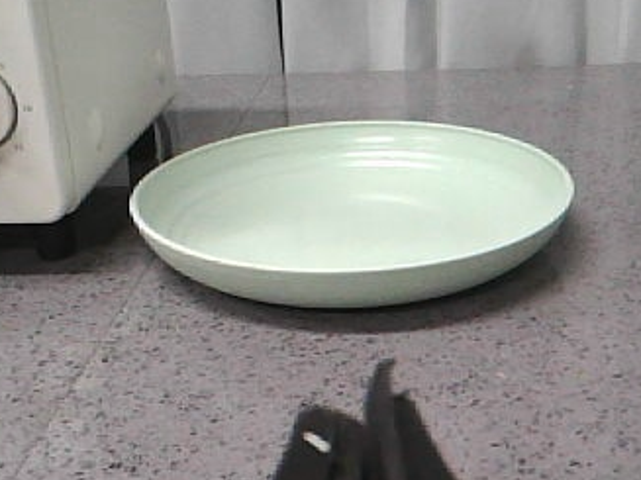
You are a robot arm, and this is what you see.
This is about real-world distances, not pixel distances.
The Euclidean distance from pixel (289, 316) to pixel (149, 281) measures seventy-three millimetres.
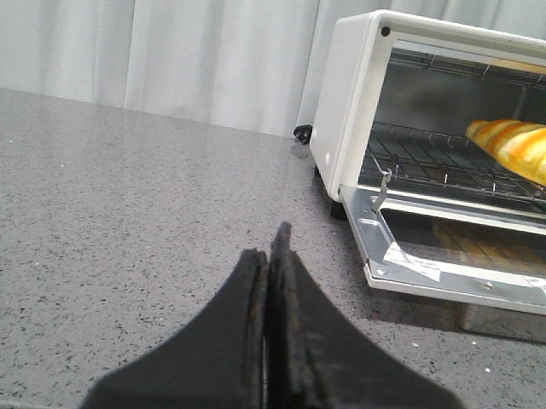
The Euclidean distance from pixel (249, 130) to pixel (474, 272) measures five hundred forty millimetres.
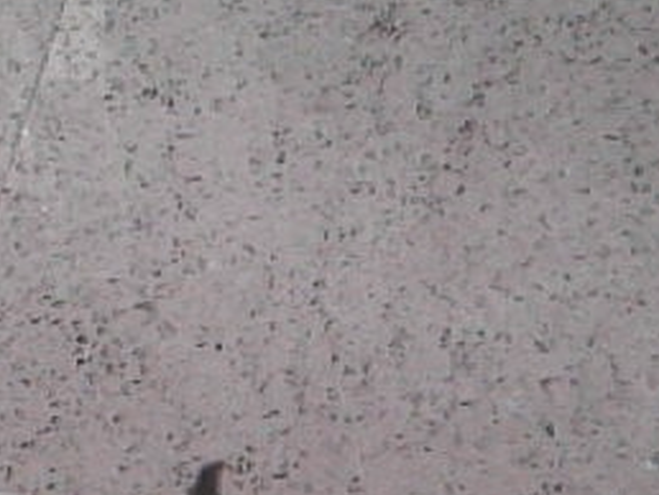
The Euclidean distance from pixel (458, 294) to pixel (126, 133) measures ninety millimetres.
